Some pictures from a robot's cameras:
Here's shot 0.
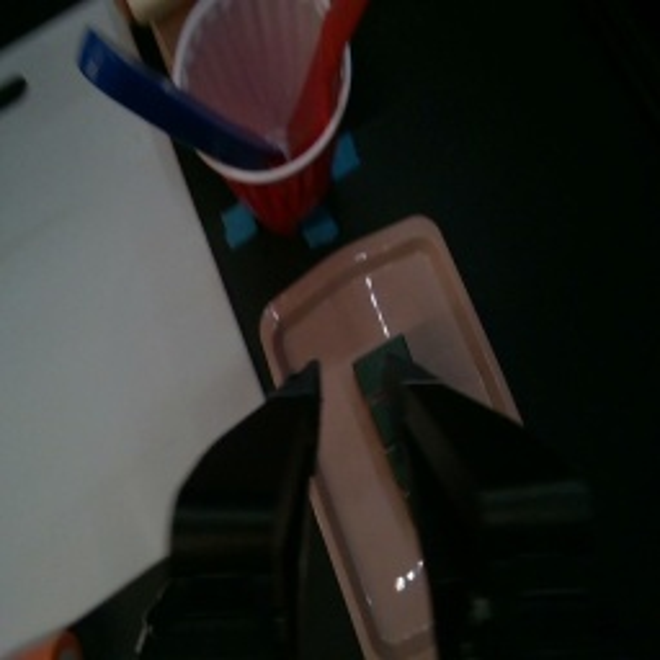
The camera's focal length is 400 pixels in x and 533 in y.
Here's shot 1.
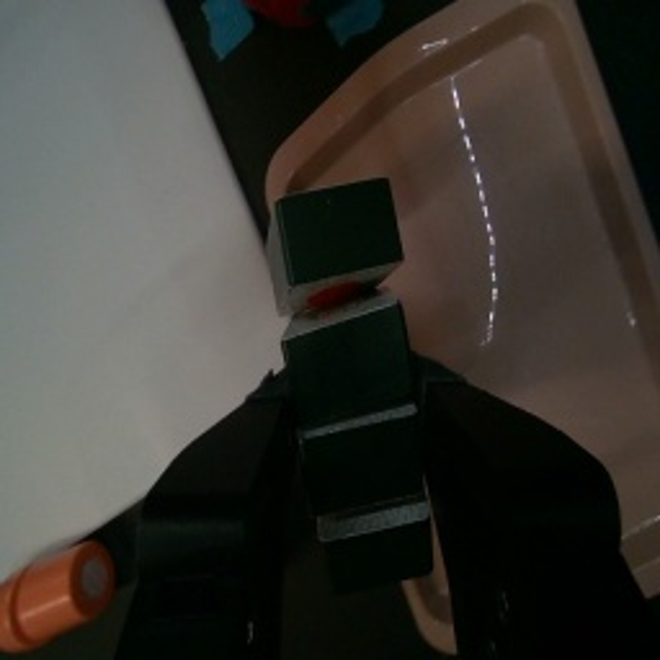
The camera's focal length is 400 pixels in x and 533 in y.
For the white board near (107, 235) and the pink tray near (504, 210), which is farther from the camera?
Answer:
The white board
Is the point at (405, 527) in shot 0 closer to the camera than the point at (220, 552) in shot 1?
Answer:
No
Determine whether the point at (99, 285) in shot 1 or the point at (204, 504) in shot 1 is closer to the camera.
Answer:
The point at (204, 504) in shot 1
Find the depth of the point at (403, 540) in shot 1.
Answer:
109 mm
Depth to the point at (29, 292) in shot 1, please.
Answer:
259 mm
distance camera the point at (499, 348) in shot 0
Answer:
310 mm
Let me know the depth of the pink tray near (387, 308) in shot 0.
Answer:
320 mm
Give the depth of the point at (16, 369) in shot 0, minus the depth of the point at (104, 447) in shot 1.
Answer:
62 mm
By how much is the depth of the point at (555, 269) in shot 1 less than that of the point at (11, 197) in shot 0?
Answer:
155 mm
